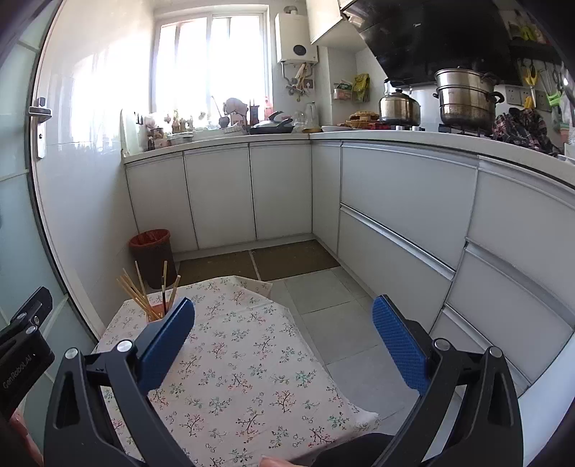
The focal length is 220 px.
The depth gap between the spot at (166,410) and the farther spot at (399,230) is 16.1 inches.
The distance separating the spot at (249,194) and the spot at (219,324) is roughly 37.1 inches.
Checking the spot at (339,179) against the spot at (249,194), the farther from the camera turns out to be the spot at (249,194).
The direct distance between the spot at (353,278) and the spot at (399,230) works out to 21.1 inches.
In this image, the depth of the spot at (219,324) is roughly 23.4 inches.
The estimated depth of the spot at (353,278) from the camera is 47.3 inches.
